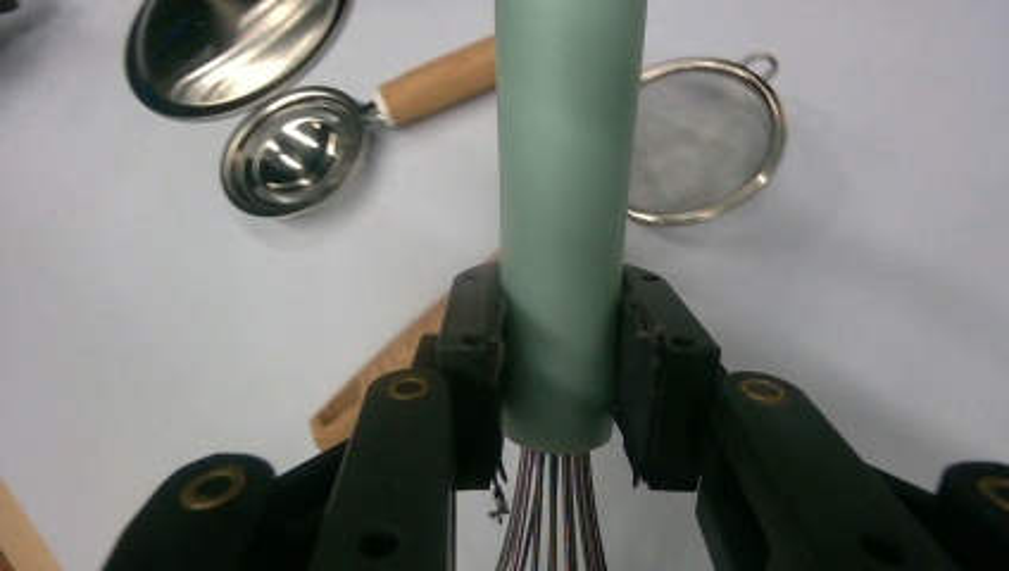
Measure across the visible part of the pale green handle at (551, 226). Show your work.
Real size ≈ 2.1 cm
Edge pixels: (503, 226), (624, 226)
Size in pixels = 624 − 503 = 121 px
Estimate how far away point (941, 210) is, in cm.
18.7
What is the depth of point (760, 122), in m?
0.212
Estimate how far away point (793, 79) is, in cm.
21.5
